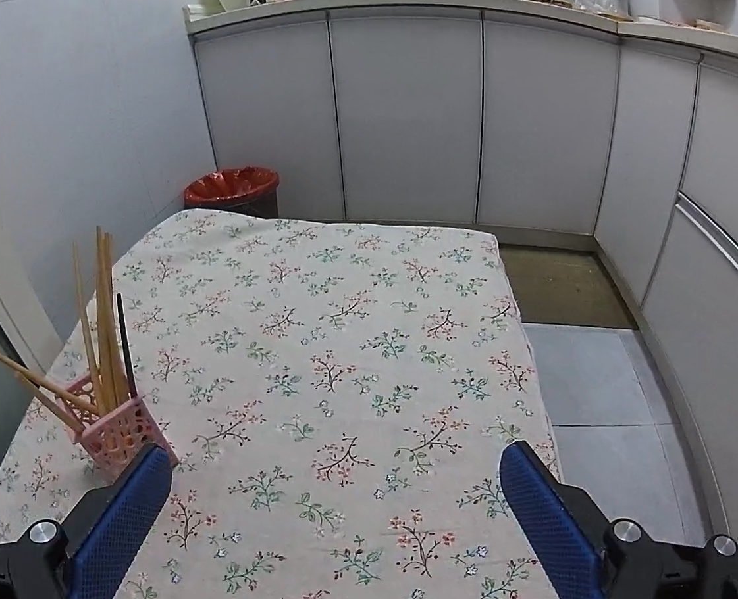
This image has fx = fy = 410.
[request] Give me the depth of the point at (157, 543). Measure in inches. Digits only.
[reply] 10.5
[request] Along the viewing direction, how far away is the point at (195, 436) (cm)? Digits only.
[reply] 36.5
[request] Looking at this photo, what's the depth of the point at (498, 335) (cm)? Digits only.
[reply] 46.4
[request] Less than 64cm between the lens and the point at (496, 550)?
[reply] Yes.
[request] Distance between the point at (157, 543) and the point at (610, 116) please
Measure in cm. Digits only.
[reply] 131.7
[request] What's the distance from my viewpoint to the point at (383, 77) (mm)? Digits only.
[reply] 970
